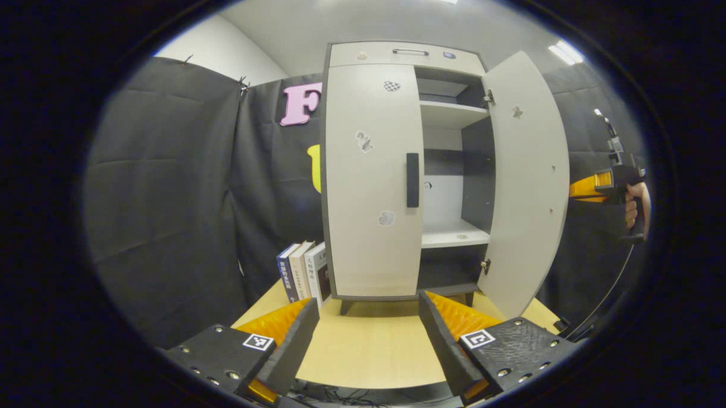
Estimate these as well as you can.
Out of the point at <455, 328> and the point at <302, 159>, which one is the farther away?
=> The point at <302, 159>.
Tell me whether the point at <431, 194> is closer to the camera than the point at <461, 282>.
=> No.
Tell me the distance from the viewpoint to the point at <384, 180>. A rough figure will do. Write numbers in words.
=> Twenty inches.
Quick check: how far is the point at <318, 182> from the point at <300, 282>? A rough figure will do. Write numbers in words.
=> Twenty-four inches.
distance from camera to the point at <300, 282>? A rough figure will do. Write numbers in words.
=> Twenty-five inches.
